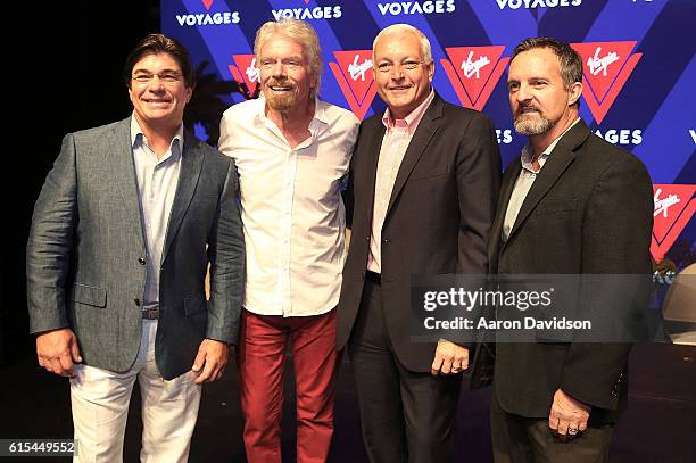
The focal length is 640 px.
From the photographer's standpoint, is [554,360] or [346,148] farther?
[346,148]

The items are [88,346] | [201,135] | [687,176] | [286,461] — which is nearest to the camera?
[88,346]

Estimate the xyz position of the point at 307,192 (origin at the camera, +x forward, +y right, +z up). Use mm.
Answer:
(2211, -138, 133)

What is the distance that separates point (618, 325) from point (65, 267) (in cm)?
157

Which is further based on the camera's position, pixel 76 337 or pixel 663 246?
pixel 663 246

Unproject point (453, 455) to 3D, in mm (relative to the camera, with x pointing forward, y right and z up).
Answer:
(2943, 480, -1022)

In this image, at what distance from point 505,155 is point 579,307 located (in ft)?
9.91

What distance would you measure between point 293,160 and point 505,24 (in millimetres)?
2765

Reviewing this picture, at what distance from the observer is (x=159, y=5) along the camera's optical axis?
201 inches

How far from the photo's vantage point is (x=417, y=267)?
6.66 feet

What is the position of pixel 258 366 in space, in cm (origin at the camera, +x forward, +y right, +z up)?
(231, -32, -48)

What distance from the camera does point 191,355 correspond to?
2.06 metres

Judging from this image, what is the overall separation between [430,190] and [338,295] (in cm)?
54

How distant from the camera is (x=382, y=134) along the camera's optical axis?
2184 millimetres

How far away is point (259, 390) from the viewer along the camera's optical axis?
2322 mm

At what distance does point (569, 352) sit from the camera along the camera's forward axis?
5.59ft

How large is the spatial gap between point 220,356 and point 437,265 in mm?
767

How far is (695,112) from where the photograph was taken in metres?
4.20

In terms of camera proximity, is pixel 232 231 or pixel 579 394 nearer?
pixel 579 394

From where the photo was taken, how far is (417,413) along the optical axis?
2082 mm

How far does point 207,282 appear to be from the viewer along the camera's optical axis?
4902 mm

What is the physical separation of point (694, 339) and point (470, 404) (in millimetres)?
1954

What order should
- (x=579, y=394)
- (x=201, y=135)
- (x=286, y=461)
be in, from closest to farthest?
(x=579, y=394)
(x=286, y=461)
(x=201, y=135)
